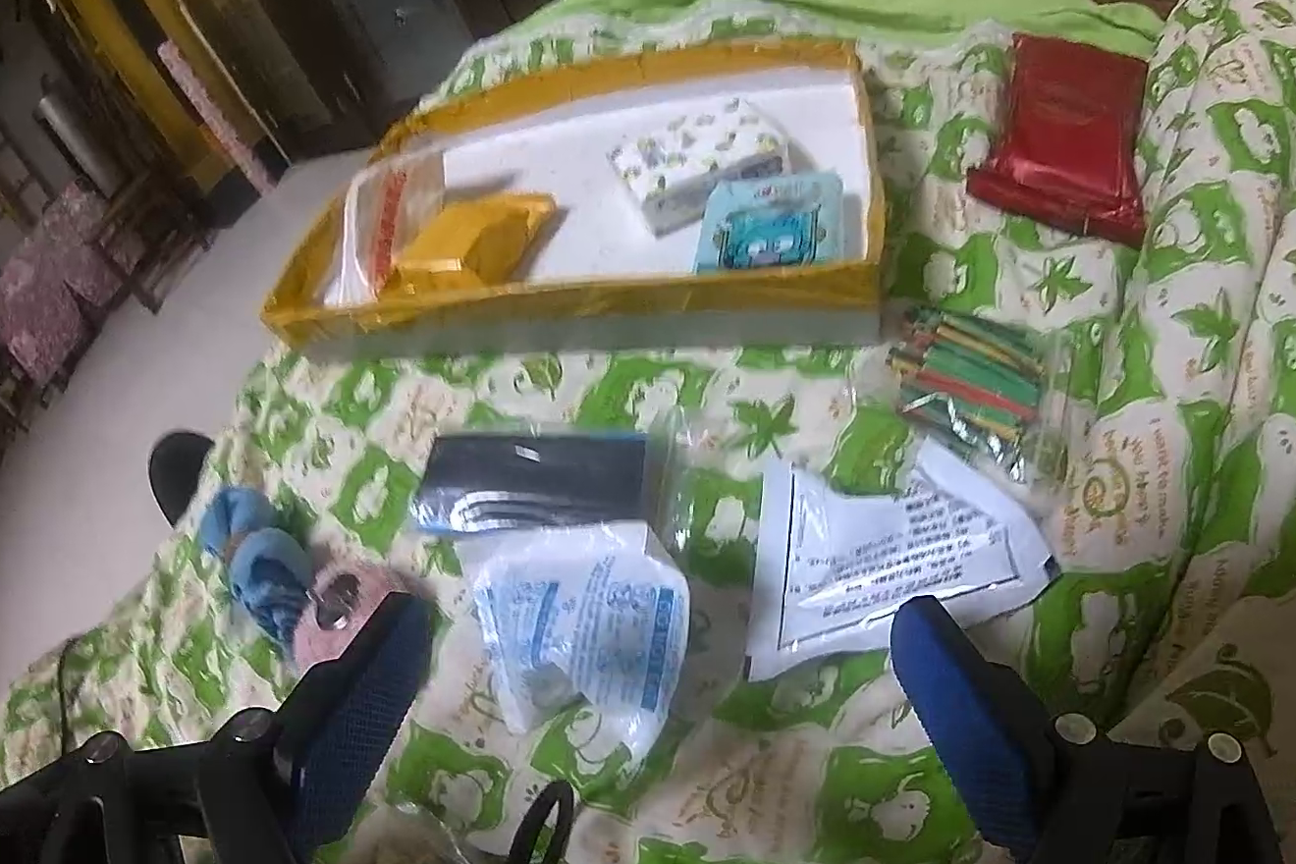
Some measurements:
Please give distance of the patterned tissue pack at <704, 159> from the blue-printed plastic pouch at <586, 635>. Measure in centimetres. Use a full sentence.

The straight-line distance between the patterned tissue pack at <704, 159> and the blue-printed plastic pouch at <586, 635> is 19.8 cm.

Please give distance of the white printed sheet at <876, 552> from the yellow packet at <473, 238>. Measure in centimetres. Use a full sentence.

The straight-line distance between the white printed sheet at <876, 552> and the yellow packet at <473, 238> is 21.4 cm.

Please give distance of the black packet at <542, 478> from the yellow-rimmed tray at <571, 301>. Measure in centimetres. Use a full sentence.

The straight-line distance between the black packet at <542, 478> and the yellow-rimmed tray at <571, 301> is 6.2 cm.

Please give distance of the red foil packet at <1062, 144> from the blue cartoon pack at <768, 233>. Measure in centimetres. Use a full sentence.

The straight-line distance between the red foil packet at <1062, 144> and the blue cartoon pack at <768, 233> is 14.3 cm.

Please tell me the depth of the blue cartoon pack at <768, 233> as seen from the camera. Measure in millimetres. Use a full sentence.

The estimated depth of the blue cartoon pack at <768, 233> from the camera is 217 mm.

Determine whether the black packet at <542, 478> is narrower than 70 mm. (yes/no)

yes

